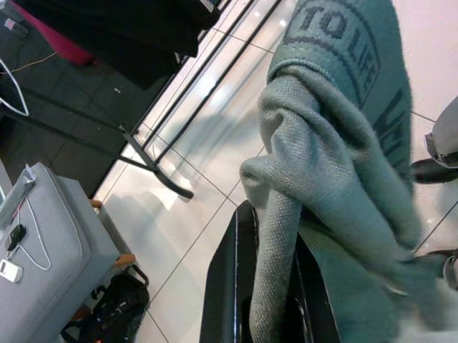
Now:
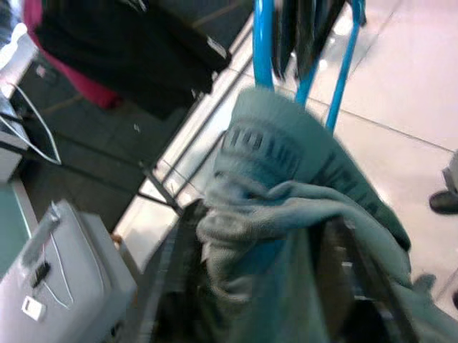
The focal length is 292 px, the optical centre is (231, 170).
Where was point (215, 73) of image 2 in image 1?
[201, 31]
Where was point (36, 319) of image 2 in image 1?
[12, 280]
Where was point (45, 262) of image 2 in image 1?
[20, 225]
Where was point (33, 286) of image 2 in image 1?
[9, 249]
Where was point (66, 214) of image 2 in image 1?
[42, 176]
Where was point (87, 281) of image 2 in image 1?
[65, 244]
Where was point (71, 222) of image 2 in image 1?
[47, 184]
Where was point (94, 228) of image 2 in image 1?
[72, 192]
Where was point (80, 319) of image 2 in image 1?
[59, 281]
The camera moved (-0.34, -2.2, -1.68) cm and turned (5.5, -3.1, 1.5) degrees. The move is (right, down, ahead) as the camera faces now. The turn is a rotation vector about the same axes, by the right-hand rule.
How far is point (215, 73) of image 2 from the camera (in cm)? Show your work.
Match in image 1: (201, 31)
Lens distortion: small
Without the rotation = (201, 31) rotated by (-5.5, 3.1, -1.5) degrees = (215, 65)
Parallax in y = 65 - 73 = -8 px, too small to triangulate
Depth ≈ 83.4 cm
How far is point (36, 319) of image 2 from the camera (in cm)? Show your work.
Match in image 1: (12, 280)
Lens distortion: small
Without the rotation = (12, 280) rotated by (-5.5, 3.1, -1.5) degrees = (31, 314)
Parallax in x = 31 - 36 = -5 px, too small to triangulate
Depth ≈ 90.2 cm
